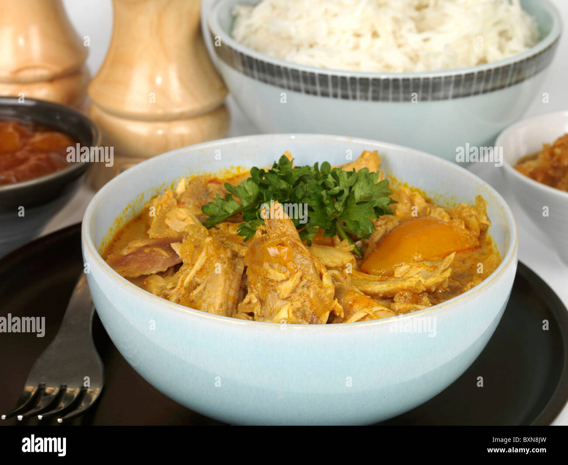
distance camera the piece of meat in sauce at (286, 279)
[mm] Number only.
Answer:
333
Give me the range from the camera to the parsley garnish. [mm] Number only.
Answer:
373
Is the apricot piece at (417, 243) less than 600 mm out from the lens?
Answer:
yes
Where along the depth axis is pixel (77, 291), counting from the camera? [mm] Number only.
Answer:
407
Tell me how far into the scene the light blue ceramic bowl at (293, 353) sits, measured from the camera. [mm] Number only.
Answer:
313
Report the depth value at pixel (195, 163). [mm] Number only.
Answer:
423
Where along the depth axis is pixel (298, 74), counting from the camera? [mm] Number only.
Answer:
477
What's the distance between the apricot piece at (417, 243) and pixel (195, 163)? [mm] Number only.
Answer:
105
